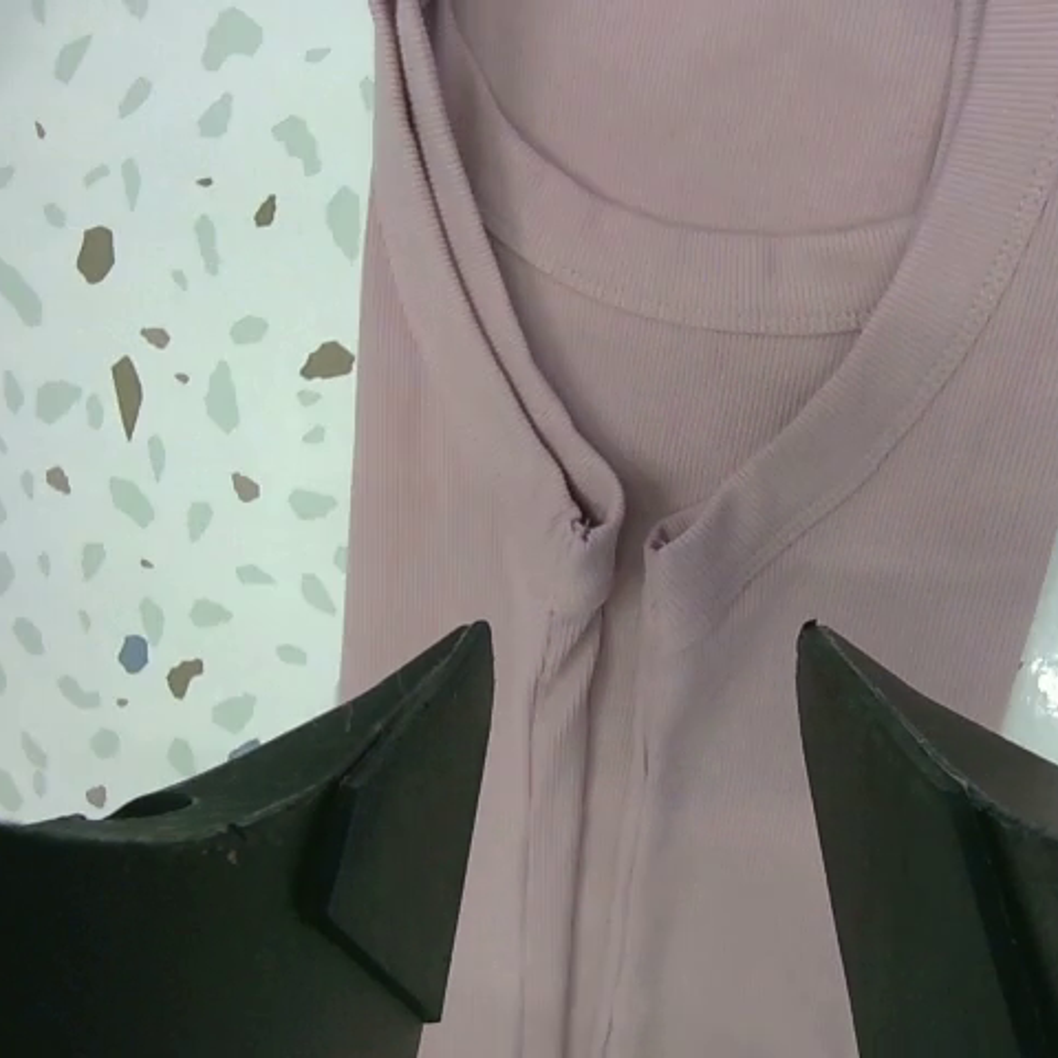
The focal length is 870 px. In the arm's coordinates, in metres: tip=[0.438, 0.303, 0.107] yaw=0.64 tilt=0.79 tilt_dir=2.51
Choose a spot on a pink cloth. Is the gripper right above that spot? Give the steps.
Pink cloth: at (743, 287)
Where the gripper would land: (742, 566)
Gap right in the picture ≈ 0.001 m
Gap up in the picture ≈ 0.073 m
Picture right, in the arm's axes = (cos(yaw), sin(yaw)) = (cos(0.64), sin(0.64)) = (0.802, 0.597)
Picture up, in the arm's axes = (-sin(yaw), cos(yaw)) = (-0.597, 0.802)
Move = gap right × picture right + gap up × picture up = 0.001 × (0.802, 0.597) + 0.073 × (-0.597, 0.802) = (-0.043, 0.059) m
Goal = tip + move = (0.438, 0.303) + (-0.043, 0.059) = (0.395, 0.362) m
Distance to move = √((-0.043)² + 0.059²) = 0.073 m
Lined up (within 0.02 m)? 0.073 ≥ 0.02, so no
